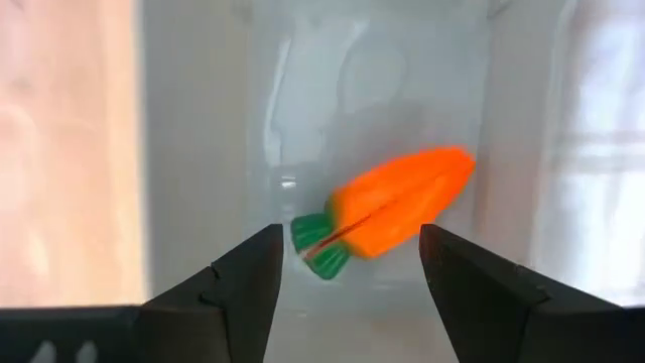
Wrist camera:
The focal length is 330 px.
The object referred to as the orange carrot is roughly 93 mm long.
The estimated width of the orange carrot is 36 mm.
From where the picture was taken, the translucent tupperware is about 184 mm away.
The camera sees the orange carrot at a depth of 145 mm.
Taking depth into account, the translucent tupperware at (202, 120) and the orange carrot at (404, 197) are 120 mm apart.
